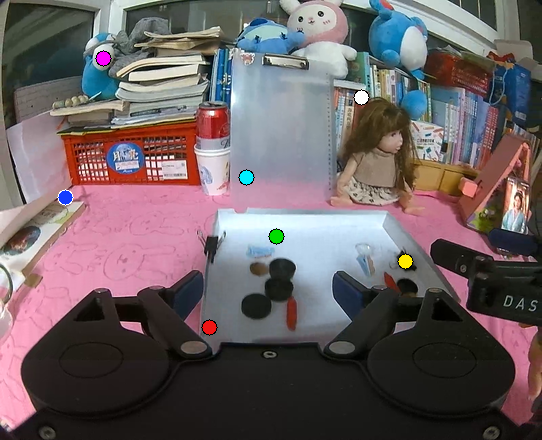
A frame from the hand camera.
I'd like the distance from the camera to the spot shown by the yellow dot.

33.6 centimeters, roughly.

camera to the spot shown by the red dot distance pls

Roughly 22.8 centimeters from the viewpoint.

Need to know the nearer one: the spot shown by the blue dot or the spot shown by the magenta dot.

The closer one is the spot shown by the magenta dot.

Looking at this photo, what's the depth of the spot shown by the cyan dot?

Around 49.1 centimeters.

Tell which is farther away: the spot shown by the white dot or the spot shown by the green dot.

The more distant is the spot shown by the white dot.

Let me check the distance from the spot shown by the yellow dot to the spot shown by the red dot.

Around 28.7 centimeters.

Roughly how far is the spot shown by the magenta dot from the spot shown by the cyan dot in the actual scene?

I'd say 43.9 centimeters.

